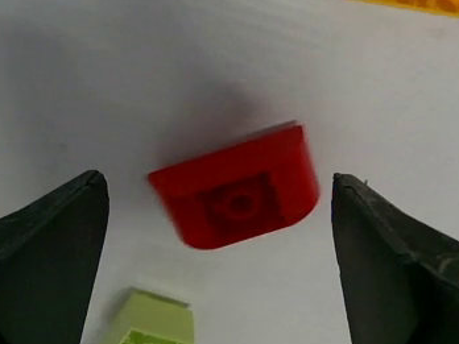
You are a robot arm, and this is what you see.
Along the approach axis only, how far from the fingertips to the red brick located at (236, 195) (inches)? 0.9
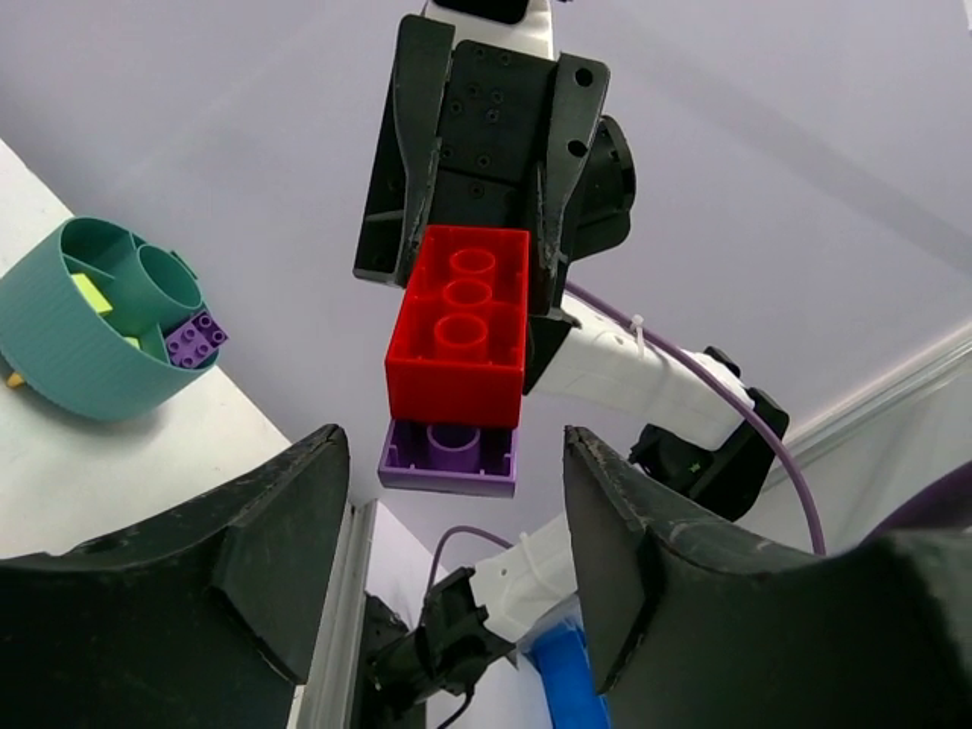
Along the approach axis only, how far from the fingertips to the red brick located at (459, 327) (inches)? 0.7
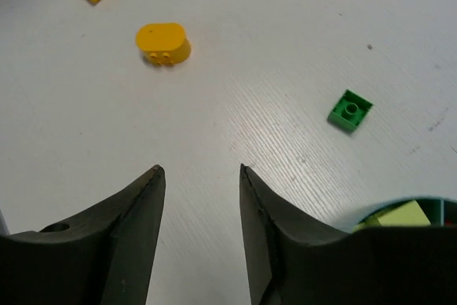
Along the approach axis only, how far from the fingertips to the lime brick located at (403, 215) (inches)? 0.7
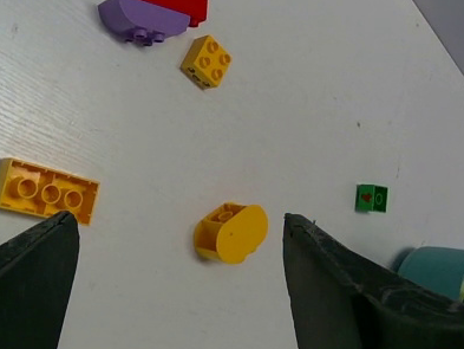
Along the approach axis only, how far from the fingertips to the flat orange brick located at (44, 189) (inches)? 4.0
